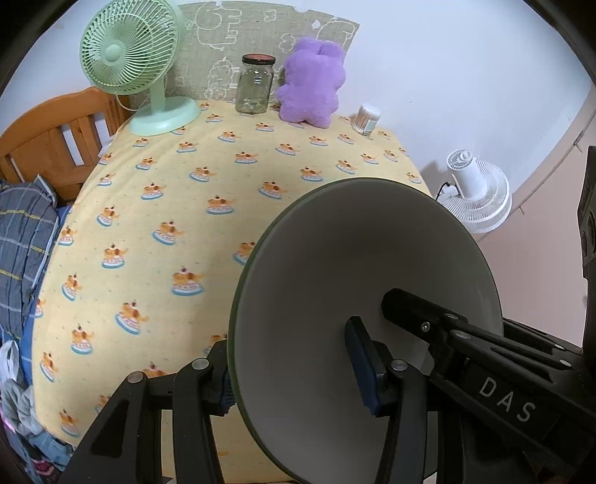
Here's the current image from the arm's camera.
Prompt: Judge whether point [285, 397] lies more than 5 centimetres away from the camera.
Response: Yes.

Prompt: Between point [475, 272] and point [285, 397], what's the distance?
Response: roughly 11.2 centimetres

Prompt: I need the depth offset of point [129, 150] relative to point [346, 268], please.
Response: By about 21.4 centimetres.

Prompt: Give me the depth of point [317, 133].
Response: About 47.1 centimetres from the camera.

